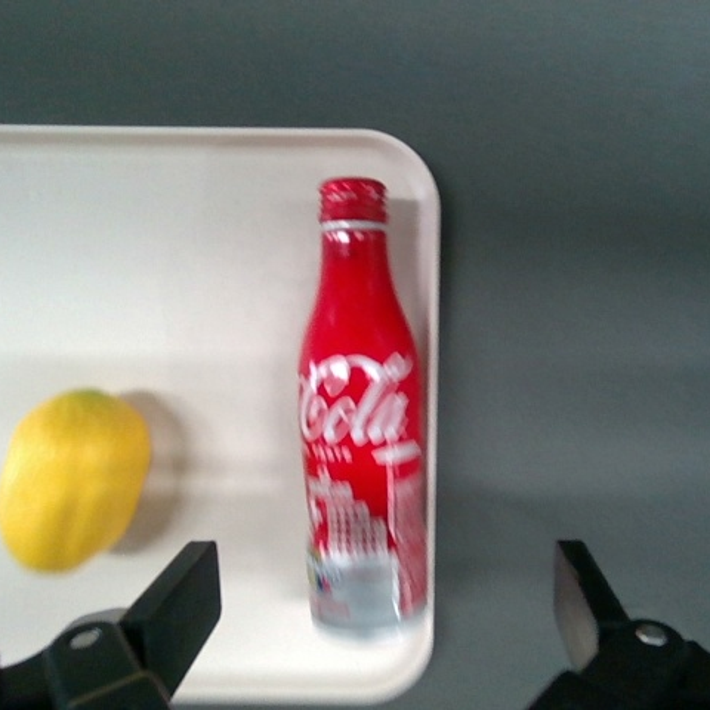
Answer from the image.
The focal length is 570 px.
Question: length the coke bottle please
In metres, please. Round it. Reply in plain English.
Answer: The overall length of the coke bottle works out to 0.19 m.

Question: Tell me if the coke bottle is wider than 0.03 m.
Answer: Yes

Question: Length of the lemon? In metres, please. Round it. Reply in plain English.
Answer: A ruler laid along the lemon would read about 0.08 m.

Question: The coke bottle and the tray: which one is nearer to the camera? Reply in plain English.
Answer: The nearer to the camera, of the coke bottle and the tray, is the coke bottle.

